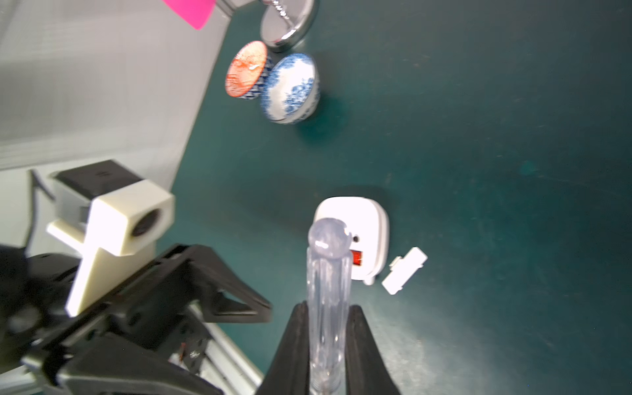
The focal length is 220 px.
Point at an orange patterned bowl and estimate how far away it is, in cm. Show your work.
Location: (251, 66)
Endpoints: (238, 97), (261, 41)
Size in the image = sqrt((261 - 238)^2 + (97 - 41)^2) = 61 px
True size: about 11.9 cm
Distance = focal length * true size / size in the image = 220 * 11.9 / 61 = 42.9 cm
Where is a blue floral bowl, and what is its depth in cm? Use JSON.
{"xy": [290, 95], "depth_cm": 39.0}
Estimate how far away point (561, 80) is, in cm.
23.4
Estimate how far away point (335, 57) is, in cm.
41.0
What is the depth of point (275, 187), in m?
0.405
